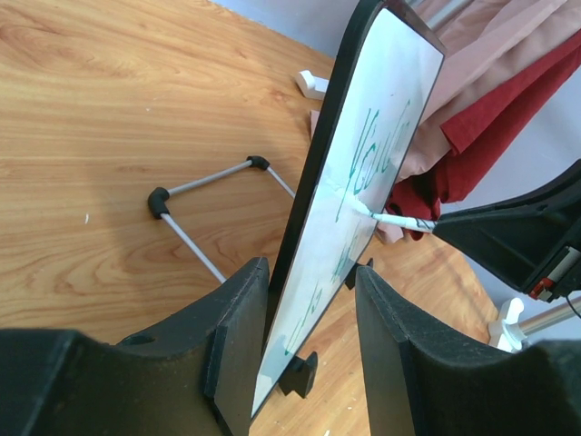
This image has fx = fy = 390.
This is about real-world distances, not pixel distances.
From point (164, 315) to point (101, 115) it is 152 millimetres.
The real-world distance between point (213, 159) and point (165, 256) is approximately 119 millimetres.
The distance of point (439, 144) from point (351, 411) is about 316 millimetres.
The range from the camera to point (516, 134) is 454 millimetres.
From the camera's viewpoint, the closer of point (351, 411) and point (165, 256) is point (165, 256).
